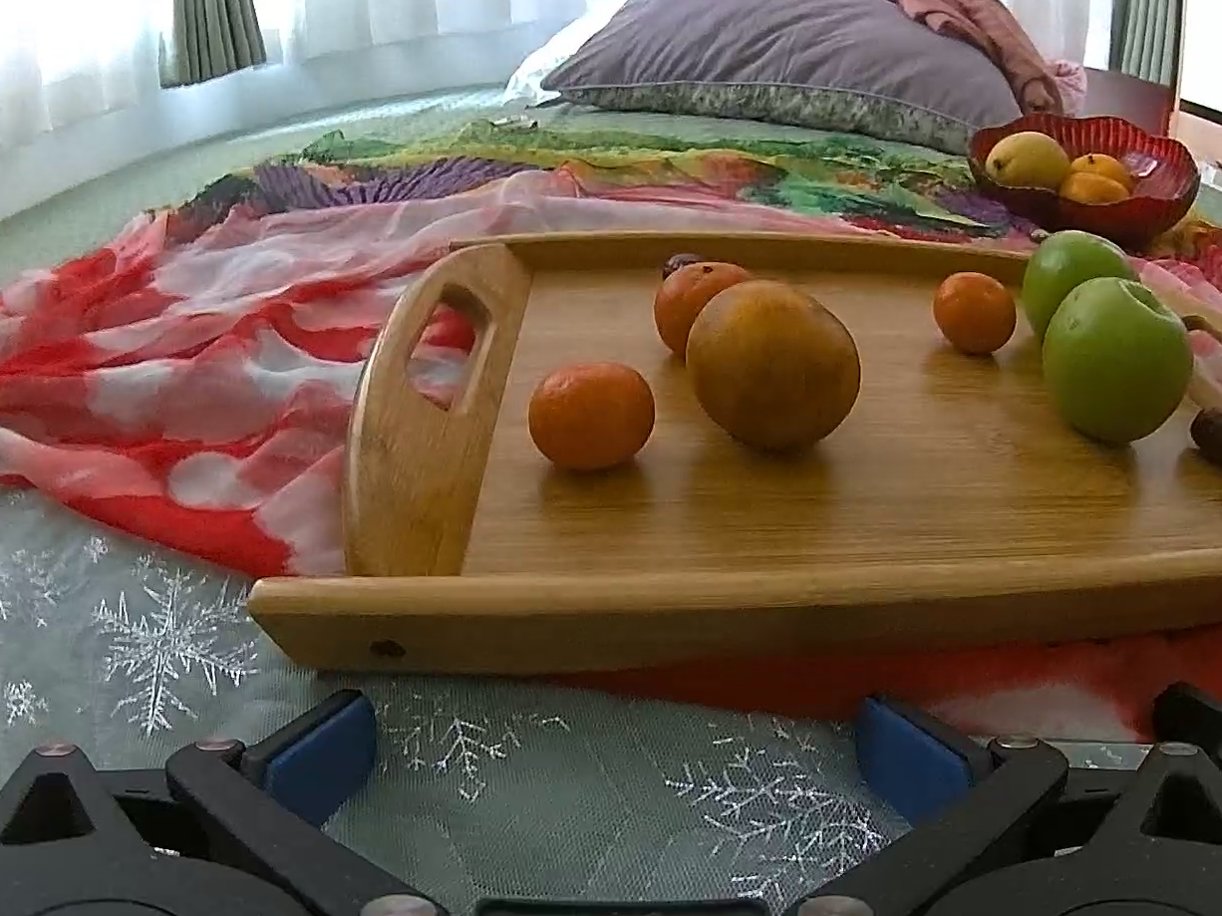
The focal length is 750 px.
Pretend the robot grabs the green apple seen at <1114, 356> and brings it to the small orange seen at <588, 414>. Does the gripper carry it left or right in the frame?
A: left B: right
A
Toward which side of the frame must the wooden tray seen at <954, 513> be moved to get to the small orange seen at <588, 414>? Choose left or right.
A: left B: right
A
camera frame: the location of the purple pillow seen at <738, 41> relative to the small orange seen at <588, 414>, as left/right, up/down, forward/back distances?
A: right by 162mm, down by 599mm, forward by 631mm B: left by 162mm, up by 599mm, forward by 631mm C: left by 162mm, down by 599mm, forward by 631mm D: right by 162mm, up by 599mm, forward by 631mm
D
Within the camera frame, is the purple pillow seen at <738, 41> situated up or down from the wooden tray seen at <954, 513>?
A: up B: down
A
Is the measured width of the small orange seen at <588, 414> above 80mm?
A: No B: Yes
A
